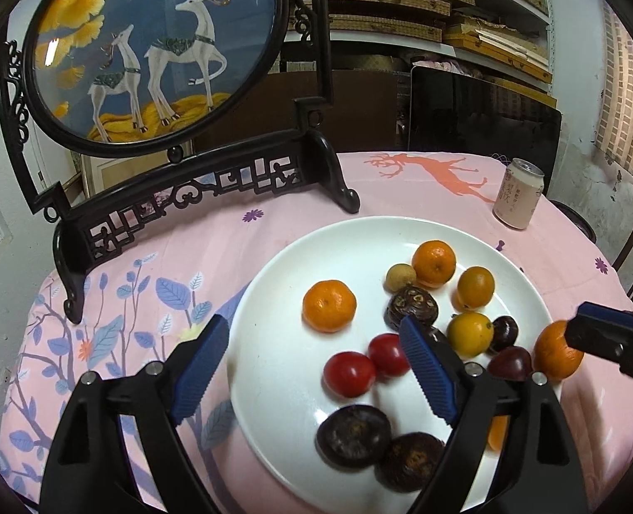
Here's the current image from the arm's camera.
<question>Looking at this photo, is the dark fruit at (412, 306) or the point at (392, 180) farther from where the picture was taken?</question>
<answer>The point at (392, 180) is deeper.</answer>
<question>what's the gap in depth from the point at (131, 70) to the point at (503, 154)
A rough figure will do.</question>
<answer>The point at (503, 154) sits 31 inches further back.</answer>
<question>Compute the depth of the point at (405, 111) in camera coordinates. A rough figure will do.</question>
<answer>It's 34 inches away.</answer>
